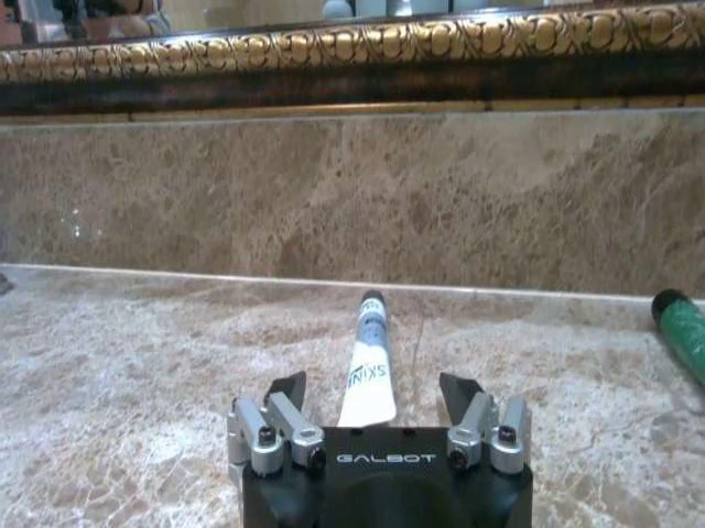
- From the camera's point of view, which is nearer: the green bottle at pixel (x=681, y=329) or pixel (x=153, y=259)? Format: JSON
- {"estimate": "green bottle at pixel (x=681, y=329)"}
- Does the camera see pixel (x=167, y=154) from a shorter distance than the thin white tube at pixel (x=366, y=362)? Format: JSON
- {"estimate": false}
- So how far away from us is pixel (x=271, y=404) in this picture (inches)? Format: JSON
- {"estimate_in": 5.9}
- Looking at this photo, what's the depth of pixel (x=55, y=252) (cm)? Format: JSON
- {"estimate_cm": 41.7}
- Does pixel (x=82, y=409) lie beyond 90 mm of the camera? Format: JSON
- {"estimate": true}
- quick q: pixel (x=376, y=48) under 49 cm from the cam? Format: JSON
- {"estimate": true}
